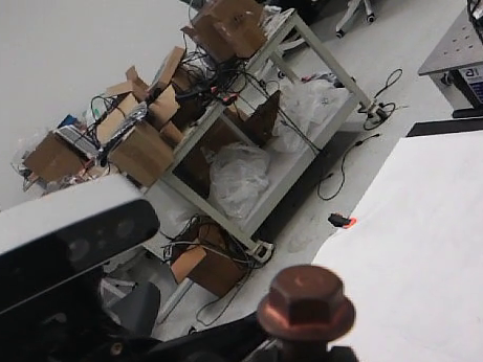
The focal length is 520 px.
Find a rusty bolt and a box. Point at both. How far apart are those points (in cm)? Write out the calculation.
Rusty bolt: at (305, 308), depth ≈ 9.7 cm
Box: at (141, 156), depth ≈ 218.5 cm
Offset across the image ≈ 73.4 cm
Depth offset = 218.5 - 9.7 = 208.8 cm
Distance = √(offset across the image² + depth offset²) = √(73.4² + 208.8²) = 221.3 cm
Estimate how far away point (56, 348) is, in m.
0.180
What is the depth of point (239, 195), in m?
2.563
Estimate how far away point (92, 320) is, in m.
0.181
